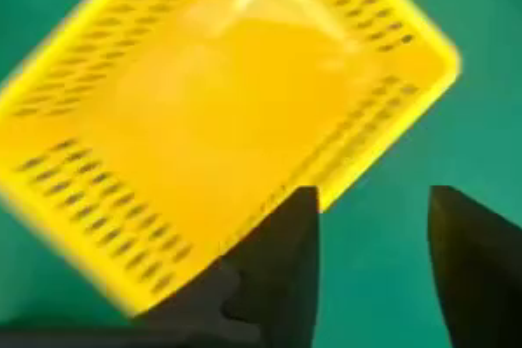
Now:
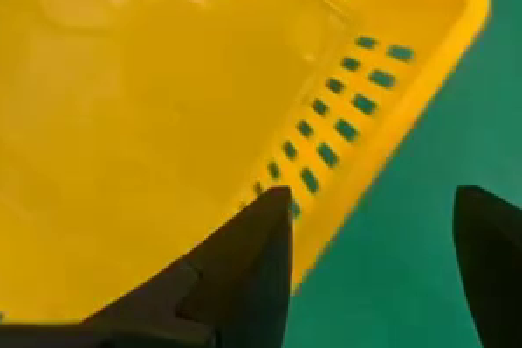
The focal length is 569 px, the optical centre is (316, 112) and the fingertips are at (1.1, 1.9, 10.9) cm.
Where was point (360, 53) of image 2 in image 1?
[385, 86]
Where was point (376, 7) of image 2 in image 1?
[397, 60]
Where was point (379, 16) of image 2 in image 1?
[398, 66]
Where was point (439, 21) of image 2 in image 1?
[425, 76]
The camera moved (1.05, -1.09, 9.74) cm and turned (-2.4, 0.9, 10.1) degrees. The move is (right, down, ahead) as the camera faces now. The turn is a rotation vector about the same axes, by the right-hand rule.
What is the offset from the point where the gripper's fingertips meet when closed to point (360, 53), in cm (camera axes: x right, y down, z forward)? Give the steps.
Same point in image 1: (385, 86)
Lens distortion: small
Corrected for the turn = (385, 86) rotated by (2.4, -0.9, -10.1) degrees = (368, 51)
Parallax in x = 368 - 360 = 8 px, too small to triangulate
Estimated depth ≈ 14.9 cm
Right of the camera = (x - centre x) * depth / focal length = (360 - 316) * 14.9 / 569 = 1.2 cm
Down from the camera = (y - centre y) * depth / focal length = (53 - 112) * 14.9 / 569 = -1.5 cm
From the fingertips = (right, down, depth) - fingertips = (1.2, -1.5, 14.9) - (1.1, 1.9, 10.9) = (0.1, -3.4, 4.0) cm
Would the fingertips close on that exact spot? no
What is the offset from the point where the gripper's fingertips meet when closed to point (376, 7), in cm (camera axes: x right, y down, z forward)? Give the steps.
Same point in image 1: (397, 60)
Lens distortion: small
Corrected for the turn = (397, 60) rotated by (2.4, -0.9, -10.1) degrees = (376, 23)
Parallax in y = 23 - 7 = 16 px
Pixels from centre = 23 - 112 = -89 px
Depth = (focal length * move down - pixels from centre * move ahead) / parallax = (569 * (-1.09) - (-89) * 9.74) / 16 = (-620.21 - (-866.86)) / 16 = 246.65 / 16 = 15.4 cm
Right of the camera = (x - centre x) * depth / focal length = (376 - 316) * 15.4 / 569 = 1.6 cm
Down from the camera = (y - centre y) * depth / focal length = (7 - 112) * 15.4 / 569 = -2.8 cm
From the fingertips = (right, down, depth) - fingertips = (1.6, -2.8, 15.4) - (1.1, 1.9, 10.9) = (0.5, -4.7, 4.5) cm
Would the fingertips close on that exact spot? no
